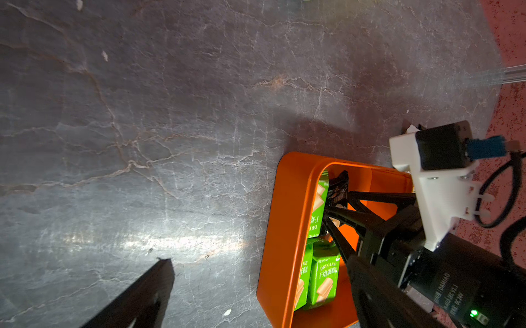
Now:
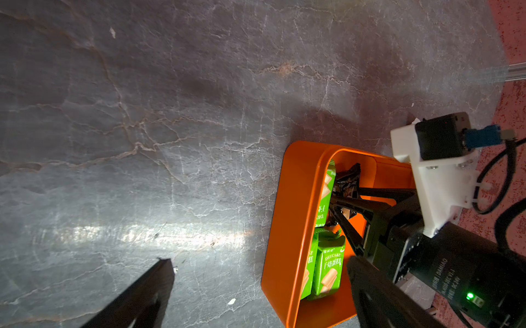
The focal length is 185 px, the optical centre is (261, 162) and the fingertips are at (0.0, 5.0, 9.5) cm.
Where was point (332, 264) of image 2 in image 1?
[327, 273]
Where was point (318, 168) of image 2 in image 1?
[309, 181]
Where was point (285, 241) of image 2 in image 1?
[279, 252]
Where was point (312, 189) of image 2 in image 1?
[305, 201]
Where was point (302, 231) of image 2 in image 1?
[295, 243]
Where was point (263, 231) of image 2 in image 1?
[258, 242]
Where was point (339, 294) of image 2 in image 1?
[335, 303]
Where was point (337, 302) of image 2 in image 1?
[334, 311]
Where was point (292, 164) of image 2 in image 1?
[285, 176]
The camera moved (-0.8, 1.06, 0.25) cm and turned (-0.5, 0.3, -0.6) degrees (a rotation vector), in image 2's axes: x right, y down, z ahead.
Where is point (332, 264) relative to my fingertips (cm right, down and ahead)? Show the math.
Same point in image 1: (327, 273)
Lens distortion: small
Corrected for the turn = (327, 273) rotated by (0.5, -0.3, 0.6) degrees = (324, 271)
Parallax in x = 324 - 332 = -8 px, too small to triangulate
Depth ≈ 23.2 cm
Right of the camera ≈ 8.9 cm
Down from the camera ≈ 12.0 cm
Offset = (right, down, depth) - fingertips = (8.9, 12.0, 23.2) - (0.0, 5.0, 9.5) = (8.9, 7.0, 13.7) cm
Between the fingers? no
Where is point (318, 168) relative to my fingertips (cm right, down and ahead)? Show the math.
Same point in image 1: (309, 181)
Lens distortion: small, but non-square pixels can throw off triangulation
Depth ≈ 16.5 cm
Right of the camera = (x - centre x) * depth / focal length = (318 - 261) * 16.5 / 185 = 5.1 cm
Down from the camera = (y - centre y) * depth / focal length = (168 - 162) * 16.5 / 185 = 0.5 cm
Offset = (right, down, depth) - fingertips = (5.1, 0.5, 16.5) - (0.0, 5.0, 9.5) = (5.1, -4.5, 7.0) cm
Between the fingers? no
